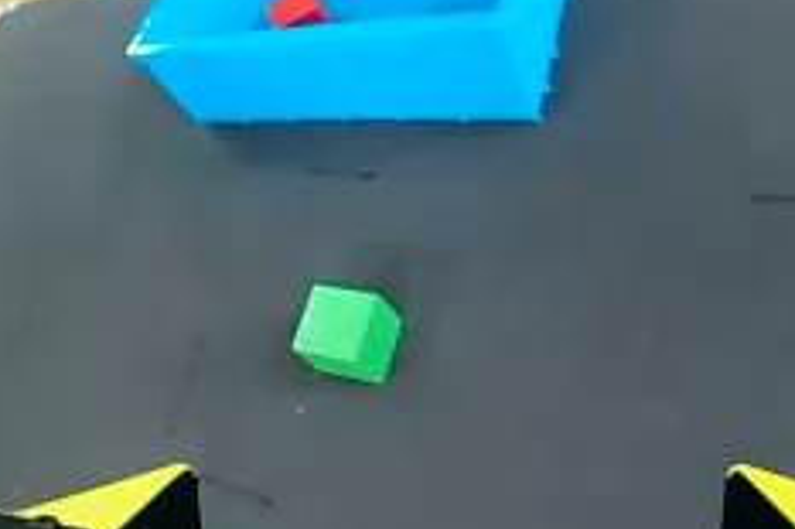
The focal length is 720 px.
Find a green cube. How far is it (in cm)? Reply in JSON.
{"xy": [346, 332], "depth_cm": 27.5}
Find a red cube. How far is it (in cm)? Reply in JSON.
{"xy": [295, 8], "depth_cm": 38.7}
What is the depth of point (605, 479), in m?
0.25
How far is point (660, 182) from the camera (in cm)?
30.1
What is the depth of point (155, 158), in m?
0.41
